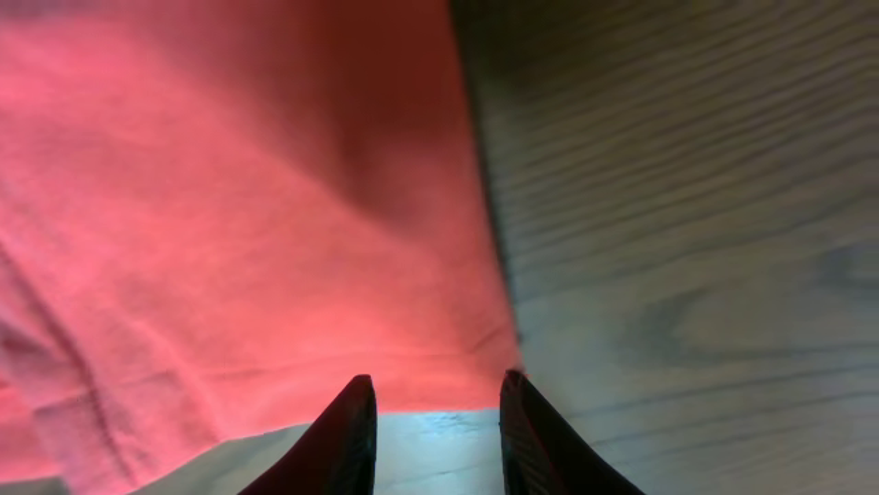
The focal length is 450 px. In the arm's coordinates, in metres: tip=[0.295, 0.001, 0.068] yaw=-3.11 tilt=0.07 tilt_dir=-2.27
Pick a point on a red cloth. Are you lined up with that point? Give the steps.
Red cloth: pixel (249, 256)
Spot straight below the gripper: (427, 261)
Error right in the picture ≈ -0.066 m
Error up in the picture ≈ 0.002 m
Picture right, in the arm's axes = (cos(yaw), sin(yaw)) = (cos(-3.11), sin(-3.11)) = (-1.000, -0.032)
Picture up, in the arm's axes = (-sin(yaw), cos(yaw)) = (0.032, -1.000)
Move = error right × picture right + error up × picture up = -0.066 × (-1.000, -0.032) + 0.002 × (0.032, -1.000) = (0.066, 0.000) m
Goal = tip + move = (0.295, 0.001) + (0.066, 0.000) = (0.361, 0.001) m
Length of the move = √(0.066² + 0.000²) = 0.066 m
Lined up (within 0.02 m)? 0.066 ≥ 0.02, so no
